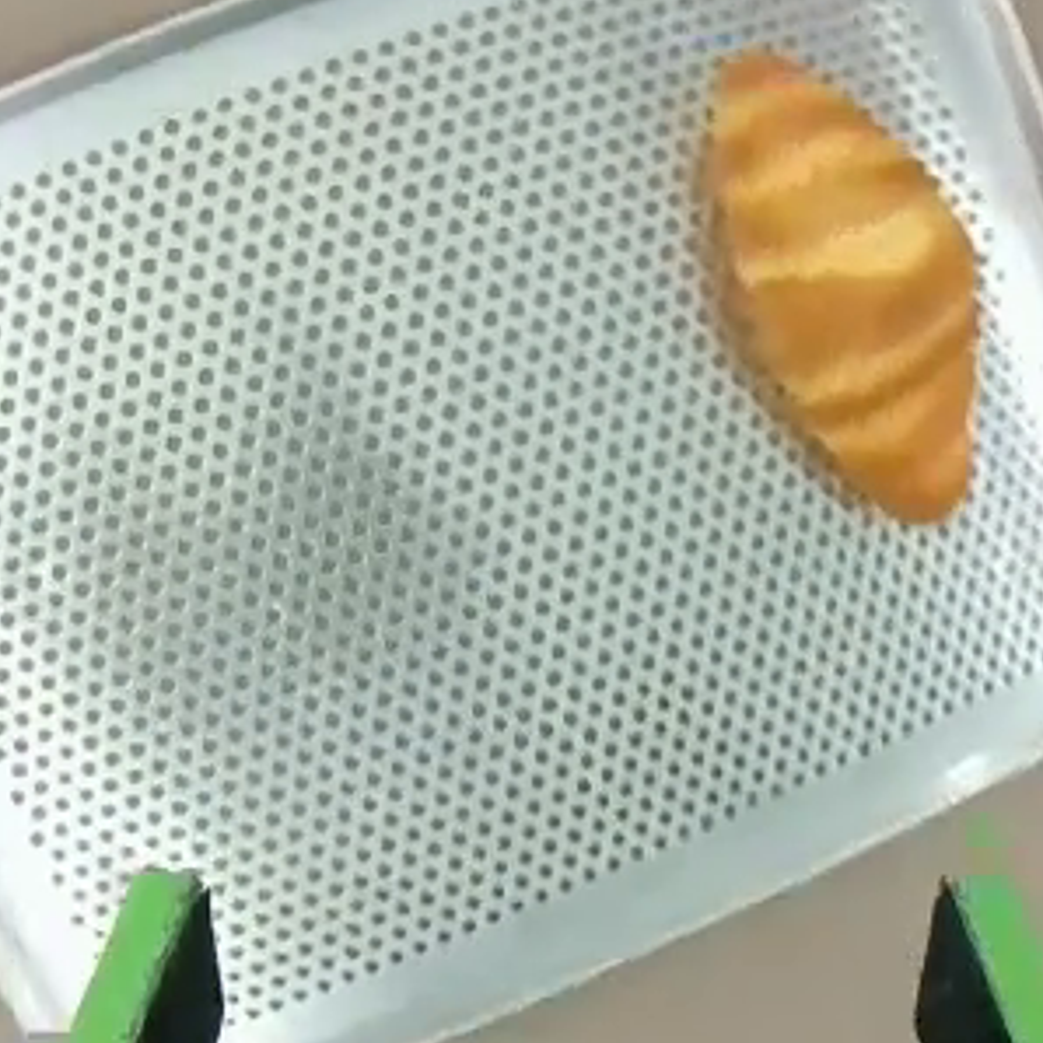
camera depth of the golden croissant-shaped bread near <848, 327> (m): 0.337
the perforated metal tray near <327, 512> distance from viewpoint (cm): 35.6
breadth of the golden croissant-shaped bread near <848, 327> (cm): 7.0
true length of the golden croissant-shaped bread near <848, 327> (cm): 13.3
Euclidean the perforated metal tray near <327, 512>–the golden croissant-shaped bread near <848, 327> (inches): 6.1
